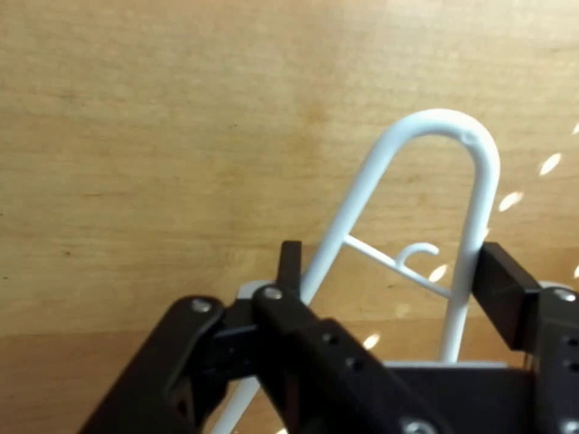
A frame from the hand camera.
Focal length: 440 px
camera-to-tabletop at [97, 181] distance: 0.20 m
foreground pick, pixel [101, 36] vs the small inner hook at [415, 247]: pixel [101, 36]
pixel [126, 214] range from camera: 0.21 m
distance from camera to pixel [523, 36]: 0.22 m
